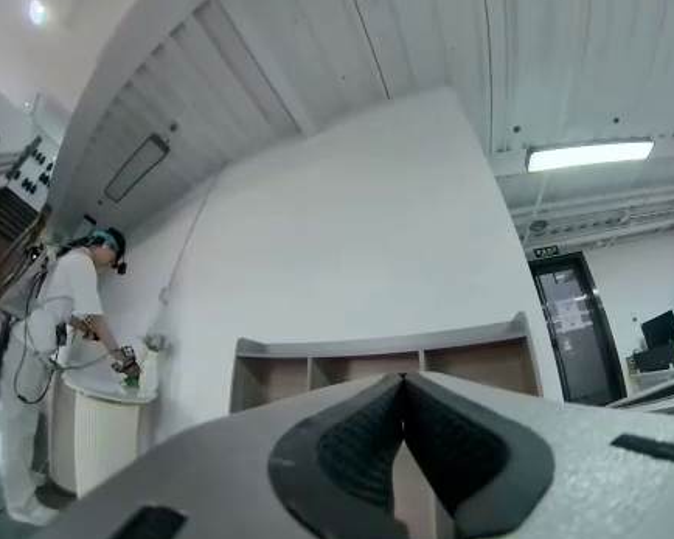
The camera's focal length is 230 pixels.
Which one is deeper in the image, the spot at x=371, y=222 or the spot at x=493, y=322?
I think the spot at x=371, y=222.

the spot at x=342, y=66 vs the spot at x=567, y=190, which is further away
The spot at x=567, y=190, by depth.

Depth reading at the spot at x=595, y=267? In centimetres, please. Round it.
About 209cm.

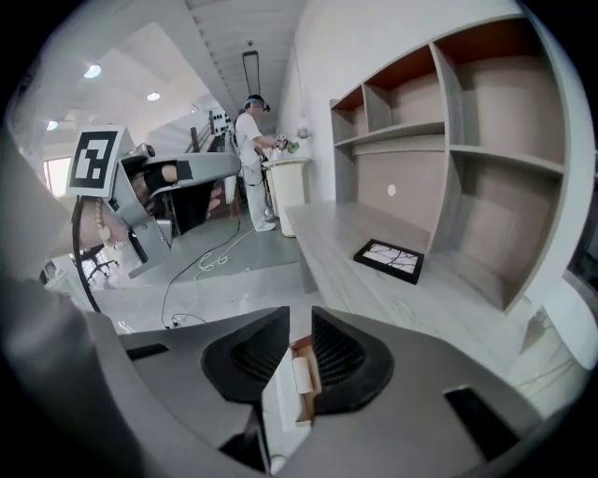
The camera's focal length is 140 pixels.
Which one is deeper in the image, the spot at x=415, y=171 or the spot at x=363, y=269?
I think the spot at x=415, y=171.

the spot at x=220, y=122 vs the spot at x=371, y=131, which is further away
The spot at x=220, y=122, by depth.

Depth reading at the spot at x=340, y=108? In centimetres, please. Round it.
About 59cm.

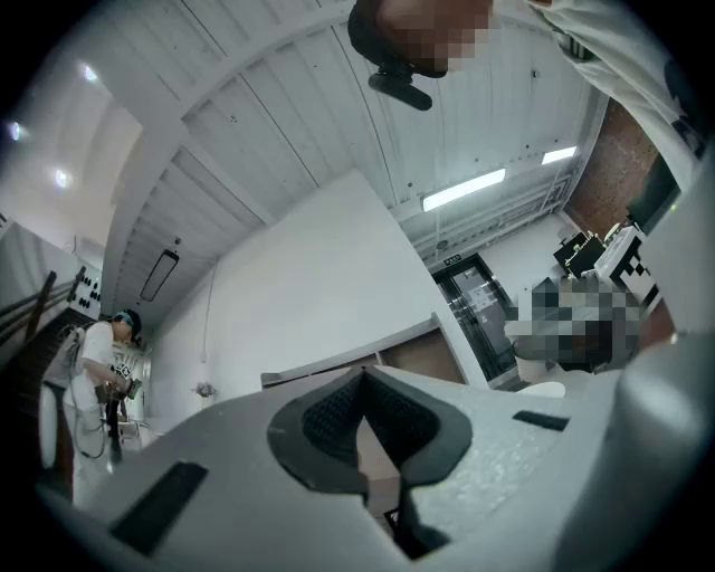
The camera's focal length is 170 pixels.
Which one is deeper in the image, the spot at x=506, y=225 or the spot at x=373, y=222?
I think the spot at x=506, y=225.

the spot at x=504, y=213 vs the spot at x=283, y=276, which is further away
The spot at x=504, y=213, by depth.

Depth reading at the spot at x=348, y=385? In centimetres, please. Round it.
About 9cm.

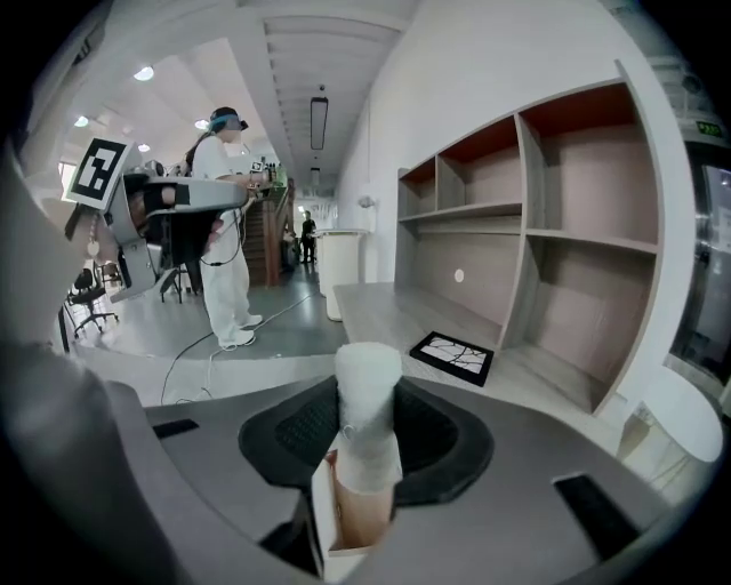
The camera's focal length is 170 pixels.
Which one is deeper in the image, the spot at x=471, y=230 or the spot at x=431, y=392?
I think the spot at x=471, y=230.

the spot at x=270, y=206 vs the spot at x=419, y=153, which is further away
The spot at x=270, y=206, by depth.

Depth reading at the spot at x=339, y=430? In centimetres, please. Round it.
About 9cm.

